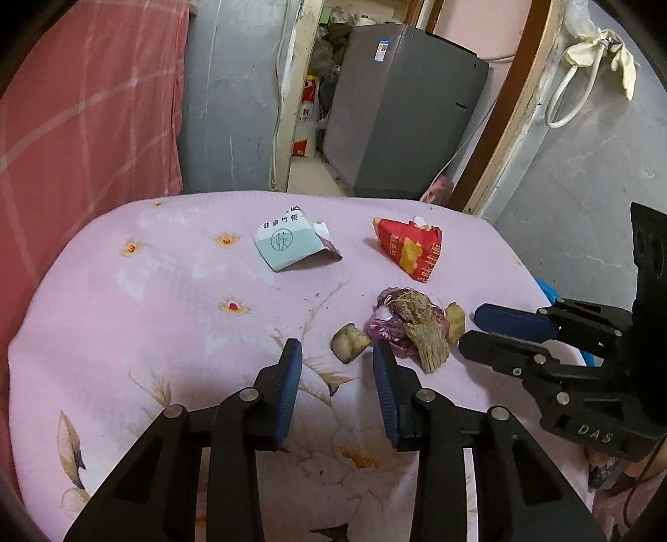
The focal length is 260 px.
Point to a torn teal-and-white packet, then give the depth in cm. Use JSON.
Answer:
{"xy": [292, 244], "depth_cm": 15.2}

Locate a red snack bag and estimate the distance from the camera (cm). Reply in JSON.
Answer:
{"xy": [411, 248], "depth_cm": 16.2}

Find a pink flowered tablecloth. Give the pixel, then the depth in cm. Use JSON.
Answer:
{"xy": [146, 317], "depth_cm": 10.2}

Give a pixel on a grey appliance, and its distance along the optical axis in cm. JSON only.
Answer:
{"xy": [400, 117], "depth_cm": 84.3}

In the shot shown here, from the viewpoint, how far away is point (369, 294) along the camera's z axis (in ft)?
0.50

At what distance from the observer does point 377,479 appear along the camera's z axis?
0.258 feet

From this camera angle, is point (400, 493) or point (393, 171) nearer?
point (400, 493)

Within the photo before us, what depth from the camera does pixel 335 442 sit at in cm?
8.9

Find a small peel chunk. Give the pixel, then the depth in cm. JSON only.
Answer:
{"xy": [349, 343], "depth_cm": 12.6}

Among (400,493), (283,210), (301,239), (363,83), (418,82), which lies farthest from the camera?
(363,83)

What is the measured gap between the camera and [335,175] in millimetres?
1240

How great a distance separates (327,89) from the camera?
3.762 feet

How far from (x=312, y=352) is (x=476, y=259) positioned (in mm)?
166

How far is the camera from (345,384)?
112mm

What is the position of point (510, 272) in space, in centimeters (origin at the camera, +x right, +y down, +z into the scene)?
(16.7, -0.9, 20.2)

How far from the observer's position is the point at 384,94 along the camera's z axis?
754 mm

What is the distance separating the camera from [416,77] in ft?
2.31

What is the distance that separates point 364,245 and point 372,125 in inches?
35.32

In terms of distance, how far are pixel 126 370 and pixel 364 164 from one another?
3.535ft

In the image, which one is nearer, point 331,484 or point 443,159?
point 331,484

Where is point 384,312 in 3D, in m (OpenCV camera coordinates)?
(0.027, 0.017, 0.136)
